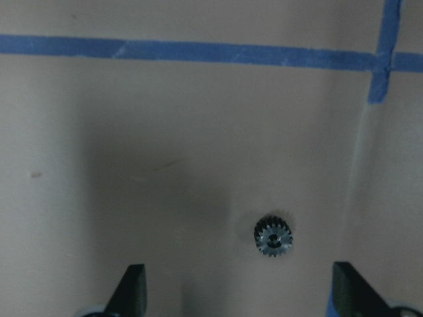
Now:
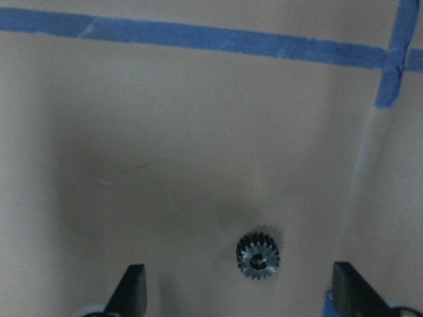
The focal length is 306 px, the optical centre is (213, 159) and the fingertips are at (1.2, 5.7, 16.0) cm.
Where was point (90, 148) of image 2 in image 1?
[123, 151]
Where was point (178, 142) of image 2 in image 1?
[200, 142]
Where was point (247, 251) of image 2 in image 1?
[264, 232]
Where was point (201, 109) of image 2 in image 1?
[218, 113]
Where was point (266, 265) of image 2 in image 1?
[280, 244]
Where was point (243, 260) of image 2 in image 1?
[261, 240]
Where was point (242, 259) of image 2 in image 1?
[259, 240]
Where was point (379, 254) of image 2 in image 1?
[380, 231]
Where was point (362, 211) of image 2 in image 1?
[362, 193]
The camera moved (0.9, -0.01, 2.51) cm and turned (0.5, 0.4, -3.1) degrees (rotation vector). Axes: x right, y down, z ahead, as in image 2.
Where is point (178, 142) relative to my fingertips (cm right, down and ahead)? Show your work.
In image 1: (200, 142)
Lens distortion: small
Without the rotation = (200, 142) rotated by (-0.5, -0.4, 3.1) degrees = (199, 144)
Parallax in x = 199 − 178 = 21 px
Pixels from centre = 199 − 213 = -14 px
Depth = (focal length × move right − pixels from centre × move ahead) ÷ parallax = (306 × 0.9 − (-14) × 2.51) ÷ 21 = (275.4 − (-35.14)) ÷ 21 = 310.54 ÷ 21 = 14.8 cm
Right of the camera = (x − centre x) × depth ÷ focal length = (178 − 213) × 14.8 ÷ 306 = -1.7 cm
Down from the camera = (y − centre y) × depth ÷ focal length = (142 − 159) × 14.8 ÷ 306 = -0.8 cm
From the fingertips = (right, down, depth) − fingertips = (-1.7, -0.8, 14.8) − (1.2, 5.7, 16.0) = (-2.9, -6.5, -1.2) cm
Between the fingers? no
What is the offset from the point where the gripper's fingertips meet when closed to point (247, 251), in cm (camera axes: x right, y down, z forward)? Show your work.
In image 1: (264, 232)
Lens distortion: small, but there's too little parallax to triangulate reliably
Depth ≈ 15.7 cm
Right of the camera = (x − centre x) × depth ÷ focal length = (247 − 213) × 15.7 ÷ 306 = 1.7 cm
Down from the camera = (y − centre y) × depth ÷ focal length = (251 − 159) × 15.7 ÷ 306 = 4.7 cm
From the fingertips = (right, down, depth) − fingertips = (1.7, 4.7, 15.7) − (1.2, 5.7, 16.0) = (0.5, -1.0, -0.3) cm
Between the fingers? maybe
